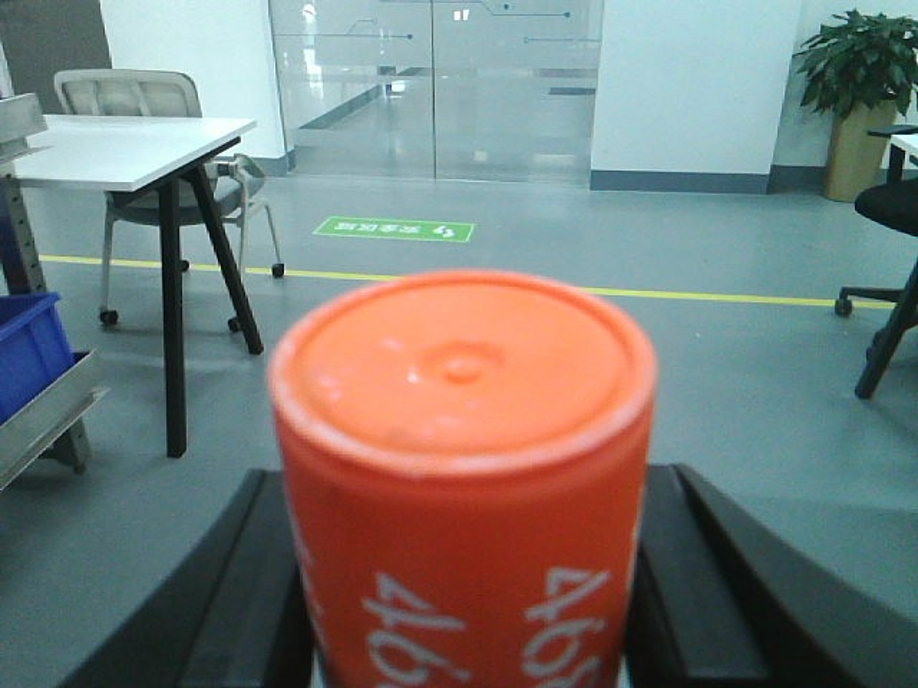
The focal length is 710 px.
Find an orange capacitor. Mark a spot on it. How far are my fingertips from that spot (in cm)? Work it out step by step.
Where the fingertips would meet: at (461, 496), depth ≈ 12.0 cm
Orange capacitor: at (462, 473), depth ≈ 6.7 cm
Forward = object depth − fingertip depth = 6.7 − 12.0 = -5.3 cm
Right of the fingertips ≈ 0.0 cm
Down from the fingertips ≈ -1.6 cm
Distance = √(forward² + right² + down²) = √((-5.3)² + 0.0² + (-1.6)²) = 5.5 cm
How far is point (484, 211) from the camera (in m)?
3.635
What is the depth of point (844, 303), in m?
2.468
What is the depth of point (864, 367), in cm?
214.8
